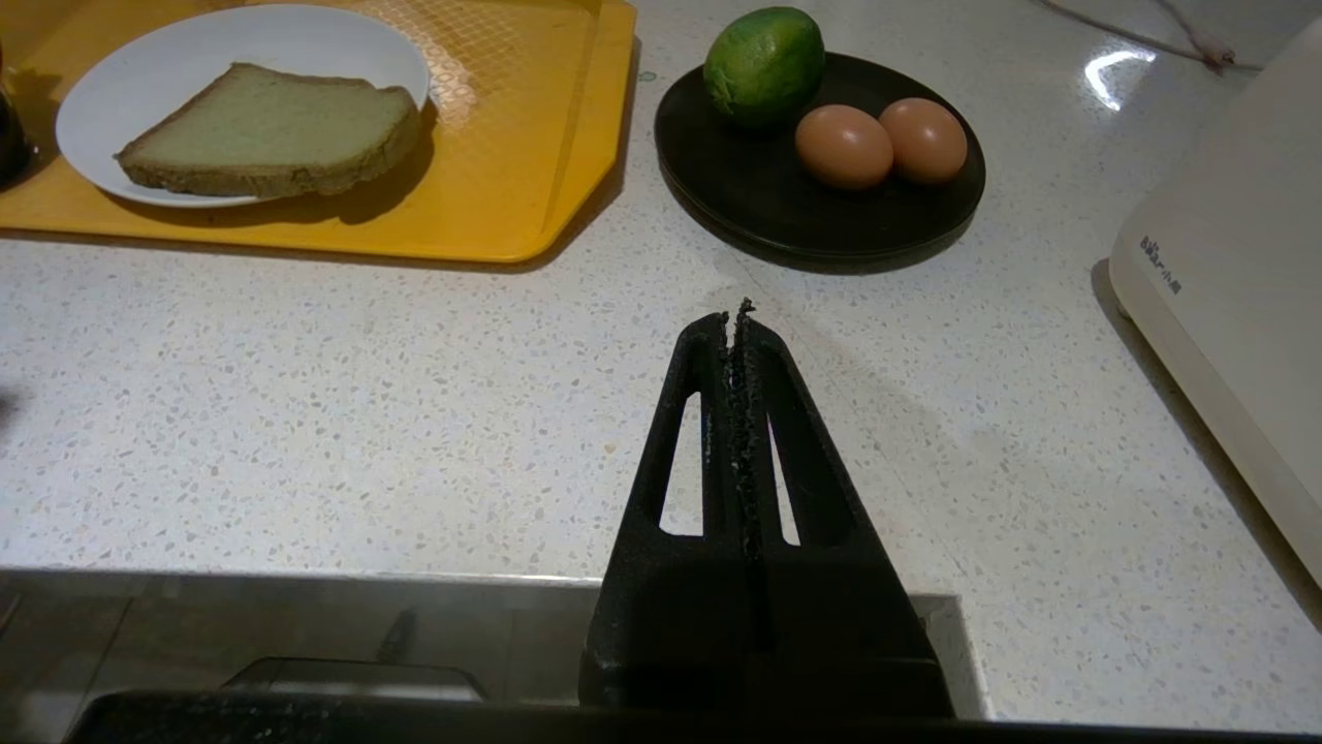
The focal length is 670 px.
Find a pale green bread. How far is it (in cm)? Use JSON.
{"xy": [274, 130], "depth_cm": 36.2}
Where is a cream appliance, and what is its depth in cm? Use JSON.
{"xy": [1229, 269], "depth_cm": 28.9}
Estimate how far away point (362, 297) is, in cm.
34.0
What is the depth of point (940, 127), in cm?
37.7
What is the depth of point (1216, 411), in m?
0.303
